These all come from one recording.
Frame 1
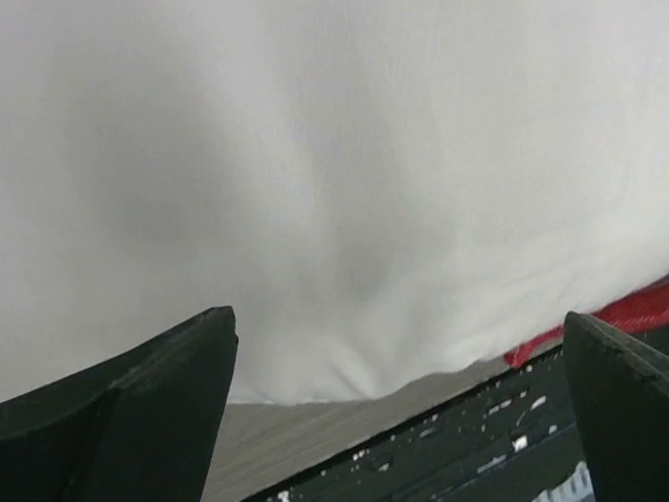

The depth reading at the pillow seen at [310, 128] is 17.2cm.
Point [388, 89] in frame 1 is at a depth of 16.7cm.
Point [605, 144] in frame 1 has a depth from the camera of 19.2cm.
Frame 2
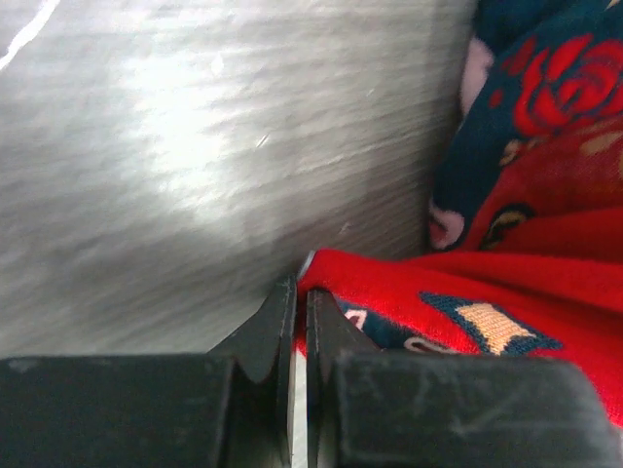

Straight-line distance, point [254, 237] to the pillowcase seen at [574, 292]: 9.2cm.
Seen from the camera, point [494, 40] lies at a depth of 16.7cm.
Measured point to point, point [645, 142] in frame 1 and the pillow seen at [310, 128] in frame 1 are 12.1cm apart.
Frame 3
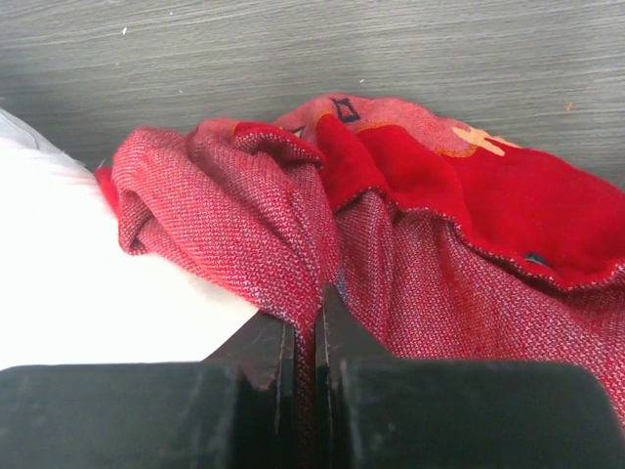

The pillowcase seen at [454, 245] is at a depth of 18.4cm.
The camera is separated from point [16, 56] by 40.8cm.
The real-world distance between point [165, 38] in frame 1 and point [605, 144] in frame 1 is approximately 14.3cm.
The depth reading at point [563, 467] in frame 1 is 43.6cm.
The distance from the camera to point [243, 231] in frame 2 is 12.9cm.
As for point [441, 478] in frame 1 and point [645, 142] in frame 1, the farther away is point [441, 478] in frame 1.
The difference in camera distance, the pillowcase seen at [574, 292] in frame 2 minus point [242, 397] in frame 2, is 7.1cm.
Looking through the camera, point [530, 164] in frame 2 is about 15.1cm away.
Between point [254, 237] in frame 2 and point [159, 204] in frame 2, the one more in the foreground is point [159, 204] in frame 2.
